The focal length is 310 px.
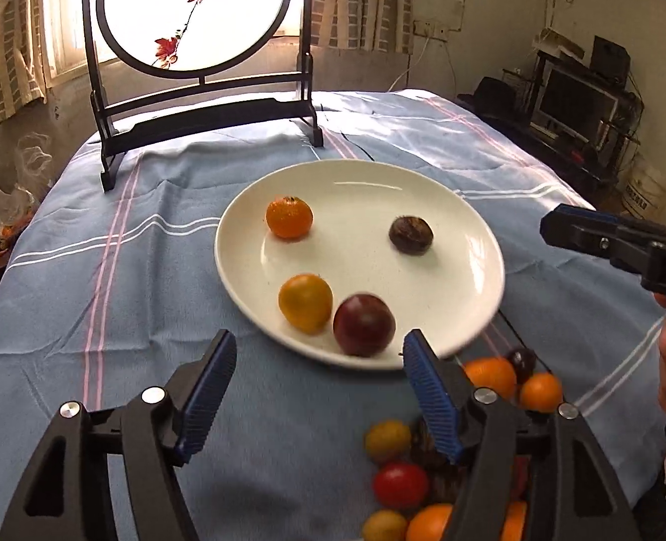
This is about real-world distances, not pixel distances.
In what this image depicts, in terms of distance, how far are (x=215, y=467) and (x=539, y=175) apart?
24.00 inches

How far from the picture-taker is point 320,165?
34.1 centimetres

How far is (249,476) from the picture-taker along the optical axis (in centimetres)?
14.4

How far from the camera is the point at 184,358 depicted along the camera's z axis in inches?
7.53

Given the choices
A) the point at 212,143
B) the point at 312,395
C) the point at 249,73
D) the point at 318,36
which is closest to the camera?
the point at 312,395

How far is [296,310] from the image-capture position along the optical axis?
0.683 feet

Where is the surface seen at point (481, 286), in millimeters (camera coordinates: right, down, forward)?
(129, 15, 245)

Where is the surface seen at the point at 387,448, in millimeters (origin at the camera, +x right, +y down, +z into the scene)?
(32, 102, 154)

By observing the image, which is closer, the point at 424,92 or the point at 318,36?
the point at 424,92

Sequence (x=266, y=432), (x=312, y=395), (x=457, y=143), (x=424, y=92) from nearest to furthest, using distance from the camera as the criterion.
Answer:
(x=266, y=432) → (x=312, y=395) → (x=457, y=143) → (x=424, y=92)

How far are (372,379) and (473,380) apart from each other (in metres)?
0.069

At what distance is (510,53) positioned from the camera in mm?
1102

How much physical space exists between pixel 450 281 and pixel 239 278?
184 millimetres

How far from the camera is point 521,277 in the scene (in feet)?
0.922

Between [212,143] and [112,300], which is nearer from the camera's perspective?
[112,300]

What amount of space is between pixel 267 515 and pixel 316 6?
120.9 centimetres

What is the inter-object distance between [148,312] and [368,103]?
2.148ft

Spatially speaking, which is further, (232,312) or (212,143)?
(212,143)

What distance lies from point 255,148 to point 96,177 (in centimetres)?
27.1

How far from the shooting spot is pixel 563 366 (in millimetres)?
207

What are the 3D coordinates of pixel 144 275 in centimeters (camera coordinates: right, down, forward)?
(-17.1, 0.6, 24.1)

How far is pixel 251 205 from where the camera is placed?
291 millimetres

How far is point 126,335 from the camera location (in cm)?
20.3
